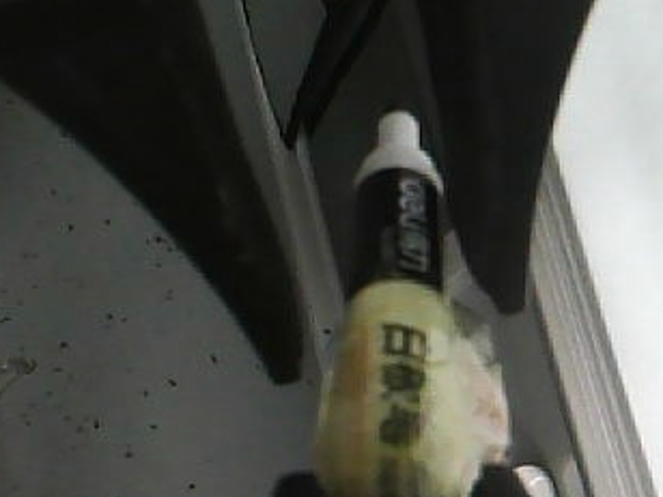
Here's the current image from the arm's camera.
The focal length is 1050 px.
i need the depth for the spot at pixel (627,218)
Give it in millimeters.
306
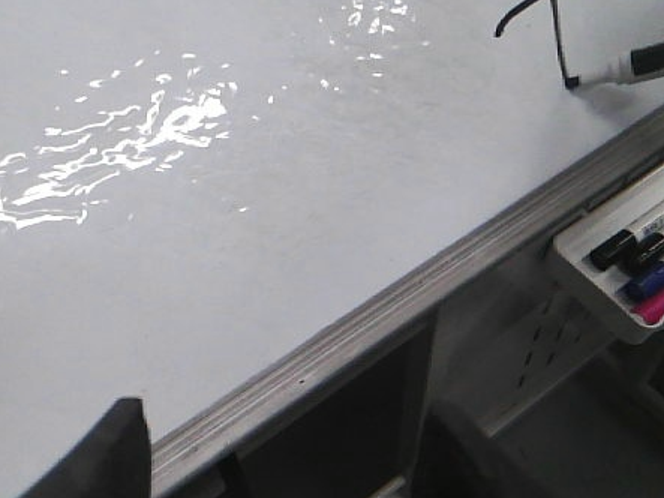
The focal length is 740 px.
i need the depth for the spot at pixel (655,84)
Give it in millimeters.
383
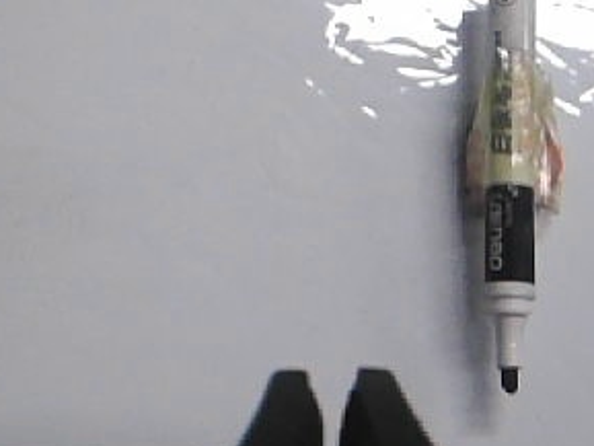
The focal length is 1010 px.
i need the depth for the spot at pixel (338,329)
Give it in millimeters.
298
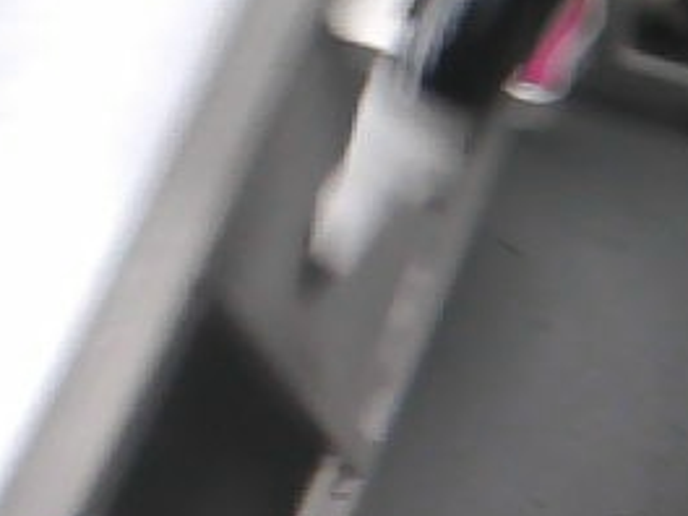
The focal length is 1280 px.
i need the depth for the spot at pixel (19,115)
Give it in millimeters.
274
